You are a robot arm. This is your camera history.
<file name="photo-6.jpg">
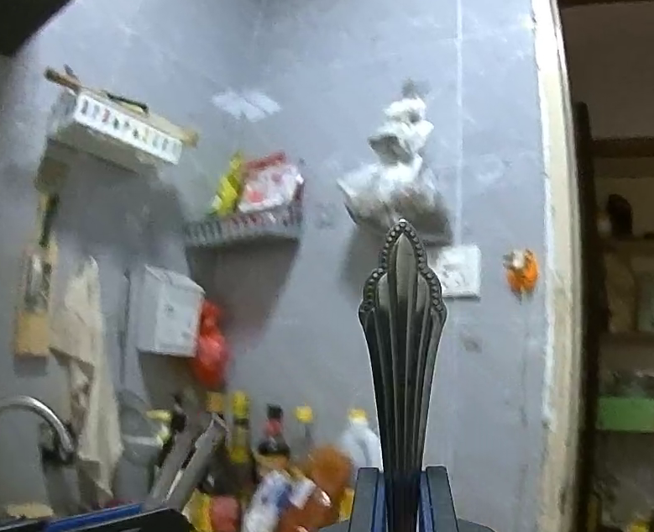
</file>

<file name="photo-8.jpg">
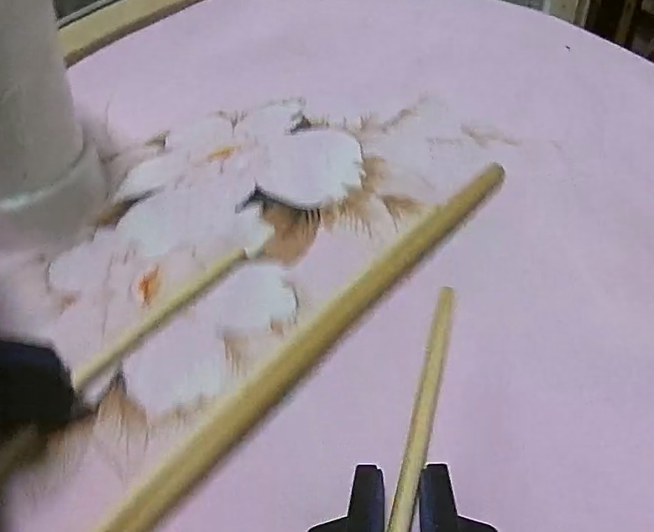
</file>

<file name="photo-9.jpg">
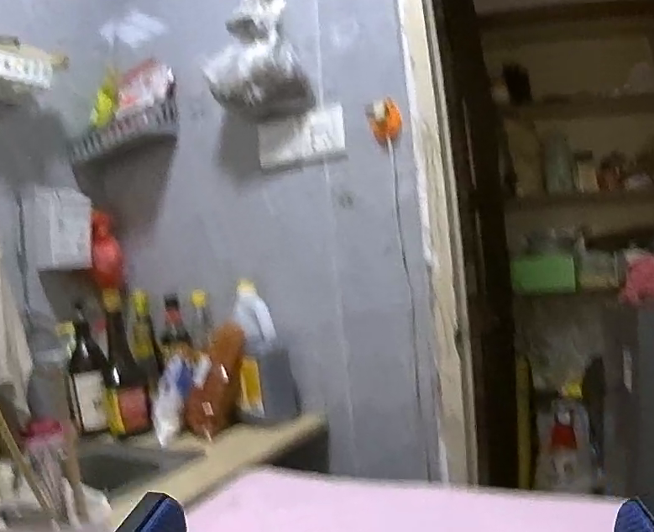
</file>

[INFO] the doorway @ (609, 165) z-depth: 1825 mm
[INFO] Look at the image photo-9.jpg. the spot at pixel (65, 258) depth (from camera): 968 mm
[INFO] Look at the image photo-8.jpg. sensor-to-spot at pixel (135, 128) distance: 244 mm
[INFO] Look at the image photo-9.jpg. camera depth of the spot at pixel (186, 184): 1050 mm
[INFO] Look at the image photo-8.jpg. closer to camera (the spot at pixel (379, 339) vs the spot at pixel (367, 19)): the spot at pixel (379, 339)
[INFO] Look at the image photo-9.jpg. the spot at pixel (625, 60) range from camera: 1790 mm
